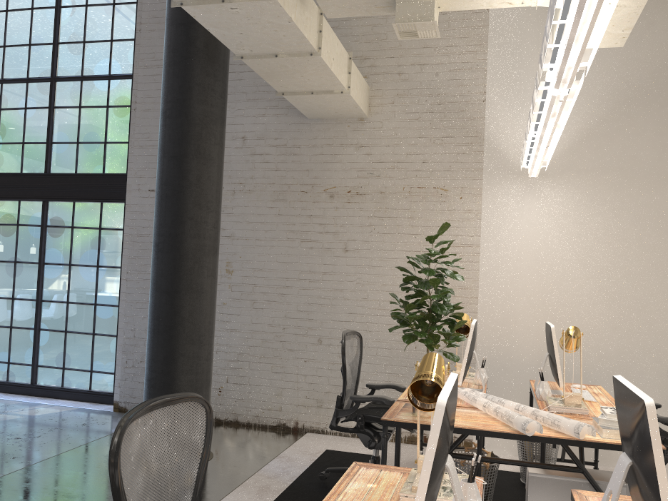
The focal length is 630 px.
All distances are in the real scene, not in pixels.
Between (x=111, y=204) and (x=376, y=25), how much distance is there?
3.44 metres

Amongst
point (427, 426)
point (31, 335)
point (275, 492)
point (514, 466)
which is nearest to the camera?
point (427, 426)

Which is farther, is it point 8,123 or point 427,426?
point 8,123

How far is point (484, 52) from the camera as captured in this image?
18.9 feet

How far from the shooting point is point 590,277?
5434mm

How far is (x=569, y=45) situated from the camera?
7.79 feet

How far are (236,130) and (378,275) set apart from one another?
204 centimetres

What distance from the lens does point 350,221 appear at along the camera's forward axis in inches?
236

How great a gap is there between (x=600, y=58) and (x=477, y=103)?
3.60 feet

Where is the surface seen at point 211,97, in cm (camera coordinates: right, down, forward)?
(-96, -120, 498)

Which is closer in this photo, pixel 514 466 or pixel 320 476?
pixel 320 476

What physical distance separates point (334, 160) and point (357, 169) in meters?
0.24

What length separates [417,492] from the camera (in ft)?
4.96

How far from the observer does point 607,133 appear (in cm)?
546

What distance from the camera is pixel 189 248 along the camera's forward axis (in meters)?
4.87

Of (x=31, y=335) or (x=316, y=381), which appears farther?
(x=31, y=335)

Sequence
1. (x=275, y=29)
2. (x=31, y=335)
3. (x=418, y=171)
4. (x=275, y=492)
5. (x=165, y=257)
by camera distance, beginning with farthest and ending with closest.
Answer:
(x=31, y=335) > (x=418, y=171) > (x=165, y=257) > (x=275, y=492) > (x=275, y=29)

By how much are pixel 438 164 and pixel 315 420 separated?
2.66 metres

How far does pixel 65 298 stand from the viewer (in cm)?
710

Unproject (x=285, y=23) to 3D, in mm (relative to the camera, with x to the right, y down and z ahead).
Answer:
(-296, -1373, 3837)

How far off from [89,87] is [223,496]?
16.4 feet

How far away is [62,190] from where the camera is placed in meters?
7.11

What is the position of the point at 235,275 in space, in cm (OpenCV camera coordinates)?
(-98, 24, 626)
